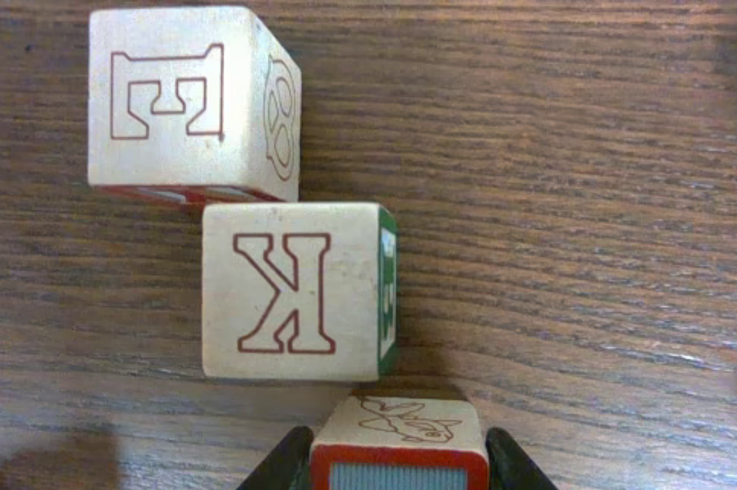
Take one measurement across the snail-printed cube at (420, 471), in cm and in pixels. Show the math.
Real span ≈ 2.8 cm
Edges: (311, 471), (488, 471)
Span in the image = 488 − 311 = 177 px
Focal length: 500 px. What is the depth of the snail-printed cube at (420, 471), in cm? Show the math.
Distance = focal length × real span ÷ span in the image = 500 × 2.8 ÷ 177 = 7.9 cm
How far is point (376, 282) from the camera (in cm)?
8.1
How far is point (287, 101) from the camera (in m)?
0.102
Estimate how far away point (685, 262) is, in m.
0.106
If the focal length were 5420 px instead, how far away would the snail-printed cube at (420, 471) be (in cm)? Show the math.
Distance = focal length × real span ÷ span in the image = 5420 × 2.8 ÷ 177 = 85.7 cm
